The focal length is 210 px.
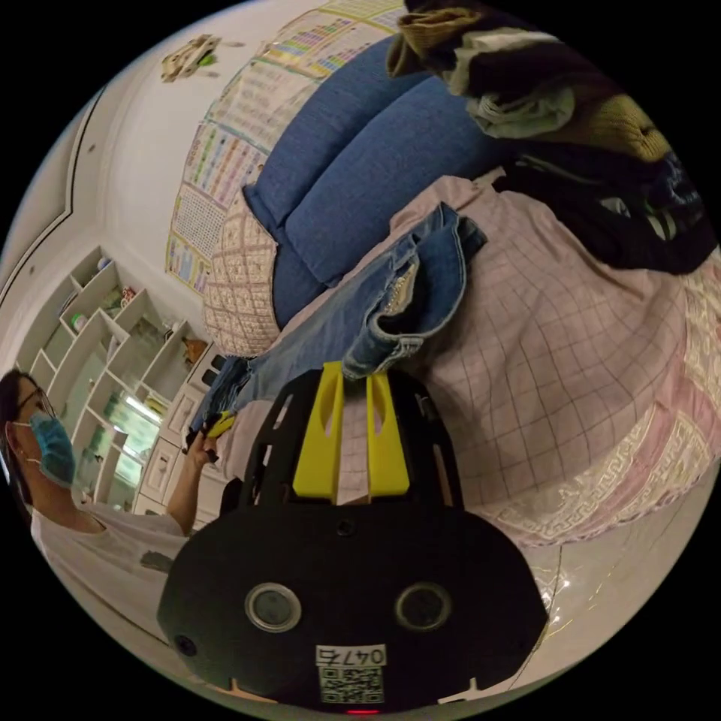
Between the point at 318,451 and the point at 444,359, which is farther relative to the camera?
the point at 444,359

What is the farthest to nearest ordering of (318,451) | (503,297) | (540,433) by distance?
(503,297), (540,433), (318,451)

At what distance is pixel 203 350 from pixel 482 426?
106.33 inches

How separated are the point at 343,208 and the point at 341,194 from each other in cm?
5.4

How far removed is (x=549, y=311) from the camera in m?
0.150

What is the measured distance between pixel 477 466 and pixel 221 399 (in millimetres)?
1513

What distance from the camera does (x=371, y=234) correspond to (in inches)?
25.74

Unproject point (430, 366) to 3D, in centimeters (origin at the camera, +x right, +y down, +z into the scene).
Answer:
(7.9, 0.1, 24.3)

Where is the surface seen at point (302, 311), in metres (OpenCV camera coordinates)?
(-0.312, -0.273, 1.027)

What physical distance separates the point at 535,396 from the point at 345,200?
30.26 inches

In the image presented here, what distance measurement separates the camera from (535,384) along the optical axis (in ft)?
0.439

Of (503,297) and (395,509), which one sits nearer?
(395,509)

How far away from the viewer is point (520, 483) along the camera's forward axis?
115 millimetres

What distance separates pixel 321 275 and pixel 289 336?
0.331m

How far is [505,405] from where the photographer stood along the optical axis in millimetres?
150

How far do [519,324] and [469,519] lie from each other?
20.0 centimetres

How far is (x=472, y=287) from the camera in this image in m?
0.257

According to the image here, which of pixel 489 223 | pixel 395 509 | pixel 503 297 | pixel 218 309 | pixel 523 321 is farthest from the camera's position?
pixel 218 309

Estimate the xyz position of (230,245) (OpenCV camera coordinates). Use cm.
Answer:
(-70.9, -63.8, 89.1)

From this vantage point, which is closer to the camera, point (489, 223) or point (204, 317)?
point (489, 223)

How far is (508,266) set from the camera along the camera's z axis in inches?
8.81

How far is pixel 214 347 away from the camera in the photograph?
204.1 cm

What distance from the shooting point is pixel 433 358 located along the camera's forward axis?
245 millimetres
